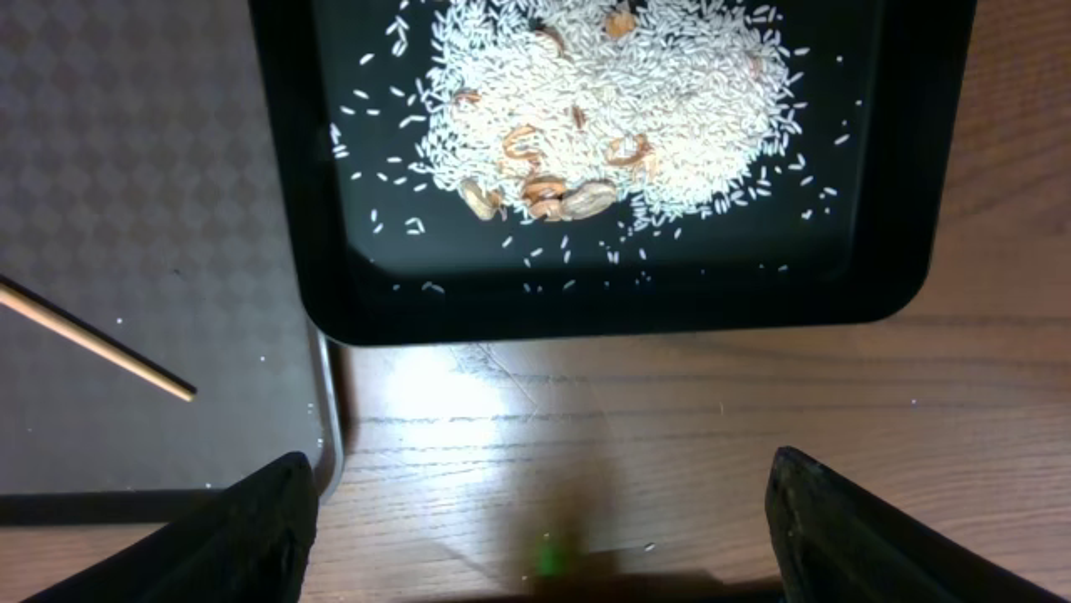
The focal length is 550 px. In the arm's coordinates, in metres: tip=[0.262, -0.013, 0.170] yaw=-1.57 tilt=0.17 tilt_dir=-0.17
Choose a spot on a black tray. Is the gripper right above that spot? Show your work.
Black tray: pixel (763, 268)
Going straight down, the gripper lands at: (521, 273)
Error right in the picture: about 0.121 m
Error up in the picture: about 0.003 m
Picture right, in the arm's axes = (cos(yaw), sin(yaw)) = (cos(-1.57), sin(-1.57)) = (0.001, -1.000)
Picture up, in the arm's axes = (-sin(yaw), cos(yaw)) = (1.000, 0.001)
Move = error right * picture right + error up * picture up = 0.121 * (0.001, -1.000) + 0.003 * (1.000, 0.001) = (0.003, -0.121) m
Target = tip + move = (0.262, -0.013) + (0.003, -0.121) = (0.265, -0.134) m
Distance to move = sqrt(0.003^2 + (-0.121)^2) = 0.121 m
Lined up (within 0.02 m)? 0.121 >= 0.02, so no
